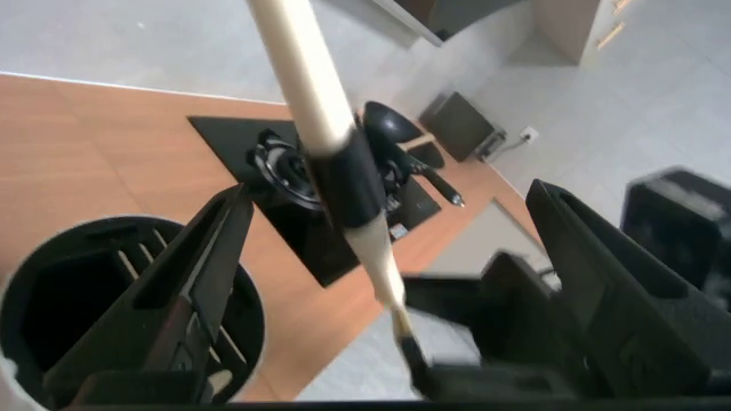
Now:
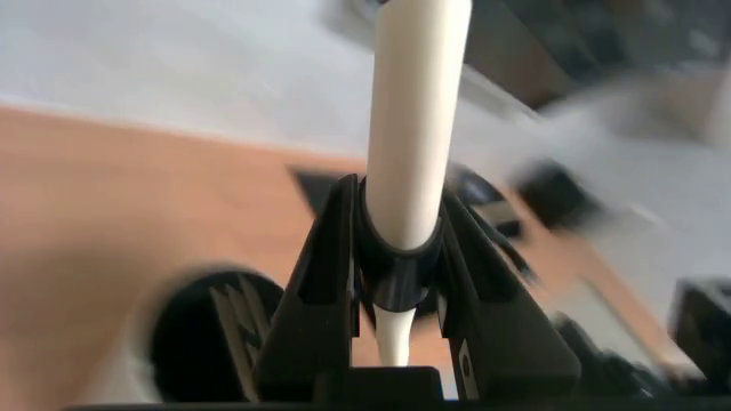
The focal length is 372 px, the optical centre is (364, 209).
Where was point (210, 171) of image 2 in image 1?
[74, 115]
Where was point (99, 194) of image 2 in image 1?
out of view
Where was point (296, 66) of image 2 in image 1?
out of view
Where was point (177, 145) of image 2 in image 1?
[13, 84]
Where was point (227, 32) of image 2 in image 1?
out of view
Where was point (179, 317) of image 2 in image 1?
[67, 279]
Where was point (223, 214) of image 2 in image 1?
[104, 165]
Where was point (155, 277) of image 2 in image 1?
[24, 254]
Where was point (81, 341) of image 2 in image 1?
out of view
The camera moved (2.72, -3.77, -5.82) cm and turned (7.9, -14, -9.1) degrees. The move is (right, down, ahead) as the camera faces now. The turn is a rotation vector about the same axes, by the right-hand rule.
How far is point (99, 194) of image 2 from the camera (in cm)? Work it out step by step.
Same point in image 1: out of view, so can't triangulate
Estimated depth ~ 50.3 cm
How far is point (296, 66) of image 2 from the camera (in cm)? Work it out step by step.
Same point in image 1: out of view, so can't triangulate
Estimated depth ~ 75.1 cm
